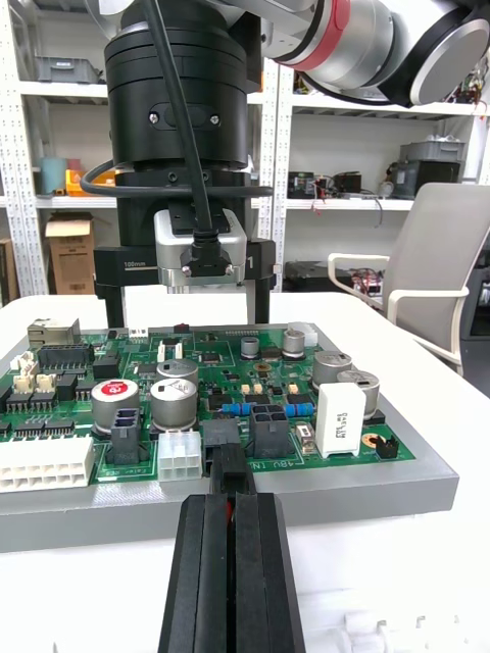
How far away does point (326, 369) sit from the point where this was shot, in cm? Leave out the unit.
17.7

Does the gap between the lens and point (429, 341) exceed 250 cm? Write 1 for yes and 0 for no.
0

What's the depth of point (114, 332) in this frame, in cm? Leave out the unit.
25.4

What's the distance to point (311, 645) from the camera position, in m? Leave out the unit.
0.142

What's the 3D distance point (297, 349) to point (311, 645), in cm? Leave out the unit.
13.0

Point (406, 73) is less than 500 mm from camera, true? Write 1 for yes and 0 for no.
1

